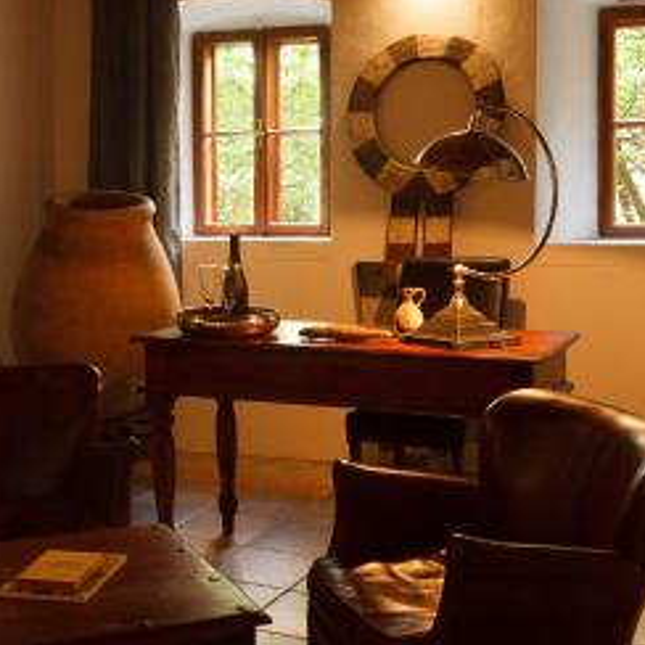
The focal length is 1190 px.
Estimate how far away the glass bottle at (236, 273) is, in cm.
398.8
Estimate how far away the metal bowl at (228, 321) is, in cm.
390.4
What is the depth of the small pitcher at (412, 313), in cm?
373.5
